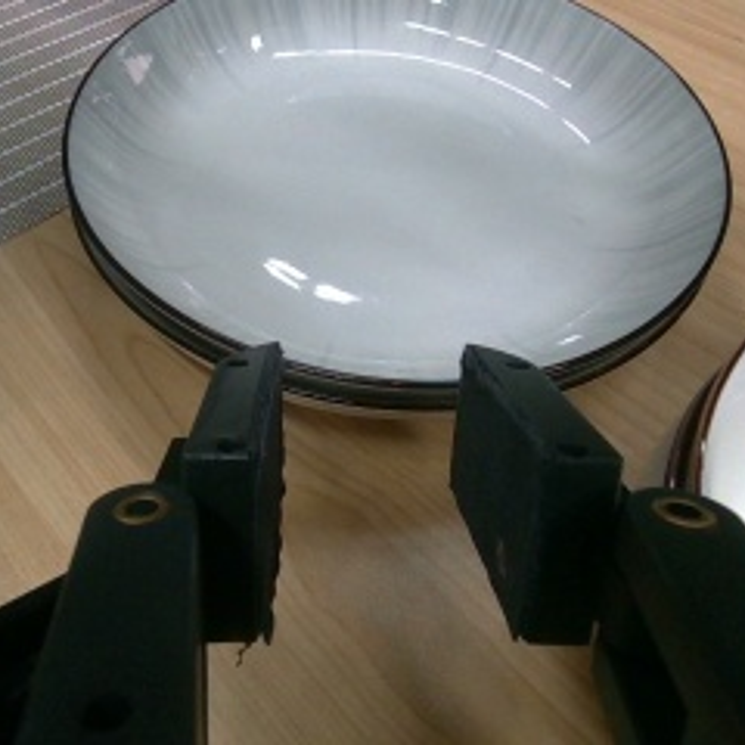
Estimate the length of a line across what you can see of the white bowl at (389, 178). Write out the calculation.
Actual size ≈ 16.3 cm
Edges: (72, 203), (727, 203)
Apparent size = 727 - 72 = 655 px
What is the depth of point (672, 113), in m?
0.20
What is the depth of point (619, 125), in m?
0.21
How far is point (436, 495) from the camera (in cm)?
16.6
